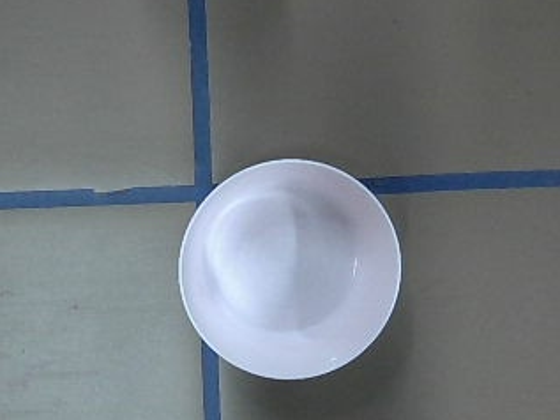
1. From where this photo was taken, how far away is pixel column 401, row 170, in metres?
Looks like 0.480 meters.
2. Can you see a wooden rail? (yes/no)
No.
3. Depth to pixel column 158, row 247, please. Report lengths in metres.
About 0.473 meters.
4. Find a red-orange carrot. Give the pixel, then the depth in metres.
The camera can't see the red-orange carrot from here.
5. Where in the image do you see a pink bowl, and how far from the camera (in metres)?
column 290, row 267, 0.476 meters
